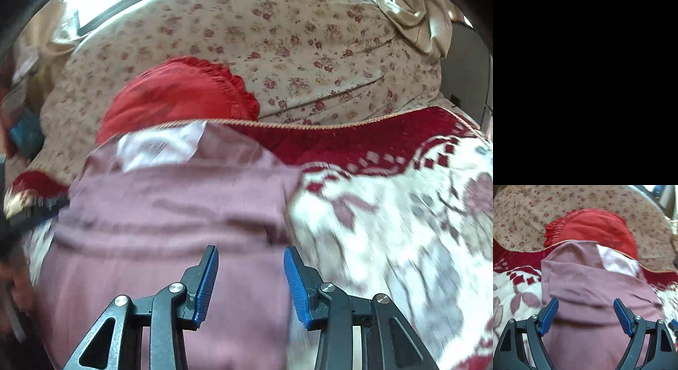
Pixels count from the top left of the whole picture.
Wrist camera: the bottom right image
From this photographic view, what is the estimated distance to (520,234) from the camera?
29.3 centimetres

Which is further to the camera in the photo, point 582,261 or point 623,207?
point 623,207

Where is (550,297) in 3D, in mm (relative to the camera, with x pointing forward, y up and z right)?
(142, -35, -63)

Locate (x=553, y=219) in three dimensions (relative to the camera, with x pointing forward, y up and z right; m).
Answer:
(0.304, 0.256, -0.143)

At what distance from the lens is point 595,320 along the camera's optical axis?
155mm

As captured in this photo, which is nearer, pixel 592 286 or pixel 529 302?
pixel 529 302

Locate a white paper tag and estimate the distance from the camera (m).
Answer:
(619, 262), 0.259 m

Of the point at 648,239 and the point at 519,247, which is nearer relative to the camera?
the point at 519,247

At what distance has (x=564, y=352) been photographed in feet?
0.32

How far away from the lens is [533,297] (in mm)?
155

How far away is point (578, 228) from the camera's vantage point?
0.26 metres

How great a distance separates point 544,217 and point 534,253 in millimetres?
191

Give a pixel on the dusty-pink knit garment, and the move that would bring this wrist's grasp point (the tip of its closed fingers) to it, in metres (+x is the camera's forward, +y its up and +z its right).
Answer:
(590,287), offset (0.060, 0.014, 0.009)

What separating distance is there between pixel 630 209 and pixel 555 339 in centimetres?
61.5

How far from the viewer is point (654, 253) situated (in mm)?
459

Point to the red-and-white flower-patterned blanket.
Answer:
(501, 293)

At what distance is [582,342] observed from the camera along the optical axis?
11.9 cm

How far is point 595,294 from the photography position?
189 mm

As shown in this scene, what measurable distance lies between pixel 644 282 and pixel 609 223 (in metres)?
0.28

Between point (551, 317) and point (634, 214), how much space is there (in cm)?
58.6
